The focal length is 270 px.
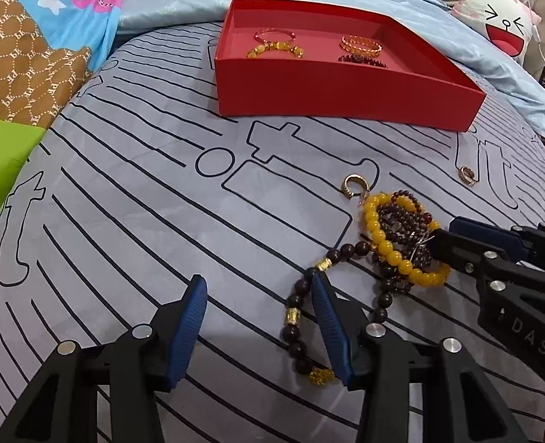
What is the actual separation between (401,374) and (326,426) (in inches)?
2.48

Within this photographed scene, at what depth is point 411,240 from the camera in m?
0.133

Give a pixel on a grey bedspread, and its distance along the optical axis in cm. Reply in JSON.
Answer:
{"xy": [135, 205], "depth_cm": 14.6}

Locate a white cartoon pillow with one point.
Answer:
(499, 19)

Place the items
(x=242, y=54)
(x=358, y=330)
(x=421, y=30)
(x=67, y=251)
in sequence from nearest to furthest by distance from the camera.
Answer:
(x=358, y=330)
(x=67, y=251)
(x=242, y=54)
(x=421, y=30)

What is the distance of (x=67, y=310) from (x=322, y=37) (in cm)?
40.3

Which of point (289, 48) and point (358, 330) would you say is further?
point (289, 48)

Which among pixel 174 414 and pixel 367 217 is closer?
pixel 174 414

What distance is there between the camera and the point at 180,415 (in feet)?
0.302

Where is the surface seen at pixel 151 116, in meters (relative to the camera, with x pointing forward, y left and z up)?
(0.192, 0.098, 0.086)

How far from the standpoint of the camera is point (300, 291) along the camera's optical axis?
0.125 m

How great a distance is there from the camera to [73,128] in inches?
7.12

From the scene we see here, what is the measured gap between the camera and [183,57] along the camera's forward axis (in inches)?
10.05

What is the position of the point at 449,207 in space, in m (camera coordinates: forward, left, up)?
(0.164, -0.127, 0.008)

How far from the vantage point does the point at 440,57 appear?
21.8 cm

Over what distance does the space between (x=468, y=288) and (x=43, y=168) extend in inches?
12.55

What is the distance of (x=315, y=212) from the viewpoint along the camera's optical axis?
6.05 inches

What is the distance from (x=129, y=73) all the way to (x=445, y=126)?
0.331 metres

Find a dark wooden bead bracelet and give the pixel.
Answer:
(297,319)

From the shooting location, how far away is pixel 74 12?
0.804ft
